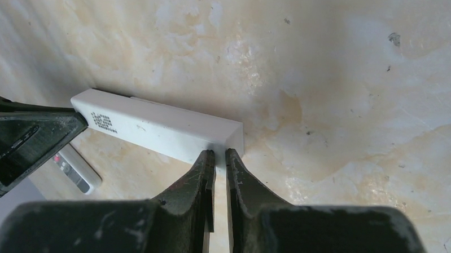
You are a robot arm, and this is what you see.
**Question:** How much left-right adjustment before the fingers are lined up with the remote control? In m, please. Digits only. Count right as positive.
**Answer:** -0.192

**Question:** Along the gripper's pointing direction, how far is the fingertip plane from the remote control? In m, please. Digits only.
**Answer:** 0.075

